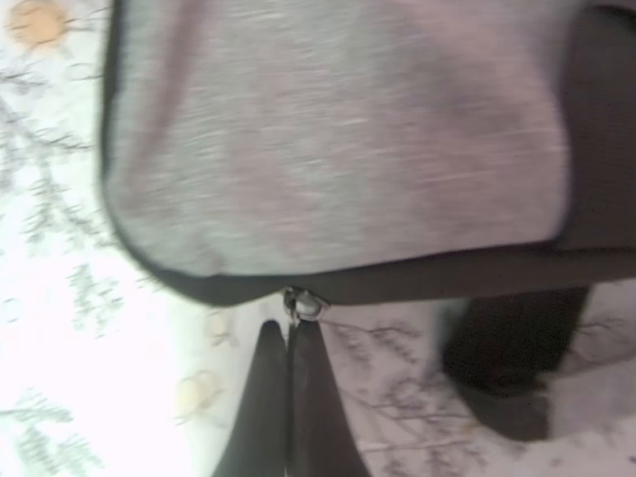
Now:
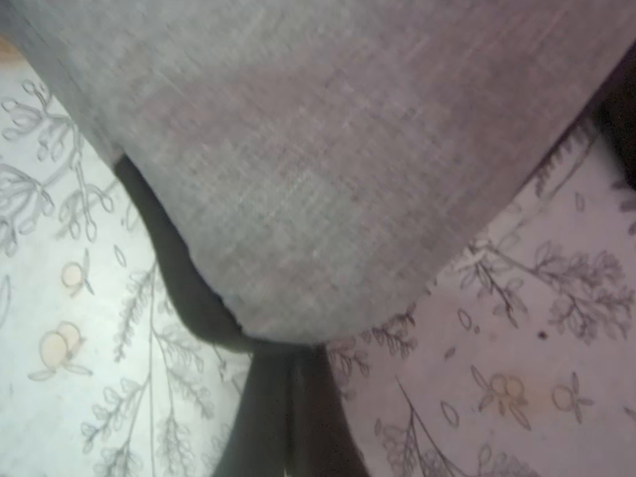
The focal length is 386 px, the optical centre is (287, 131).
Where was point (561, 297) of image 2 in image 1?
out of view
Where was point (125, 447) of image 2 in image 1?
out of view
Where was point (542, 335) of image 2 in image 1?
[634, 462]
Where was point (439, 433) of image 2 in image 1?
out of view
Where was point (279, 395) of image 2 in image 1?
on the gripper
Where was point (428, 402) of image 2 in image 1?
out of view
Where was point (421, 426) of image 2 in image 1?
out of view
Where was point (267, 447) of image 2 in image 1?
on the gripper
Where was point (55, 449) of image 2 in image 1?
out of view
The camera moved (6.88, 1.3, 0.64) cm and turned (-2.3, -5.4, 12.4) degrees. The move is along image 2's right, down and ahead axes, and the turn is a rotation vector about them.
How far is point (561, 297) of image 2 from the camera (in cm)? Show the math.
Same point in image 1: out of view, so can't triangulate
Depth by eye ≈ 10.9 cm
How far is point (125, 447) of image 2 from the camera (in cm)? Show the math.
Same point in image 1: out of view, so can't triangulate
Depth by eye ≈ 11.0 cm
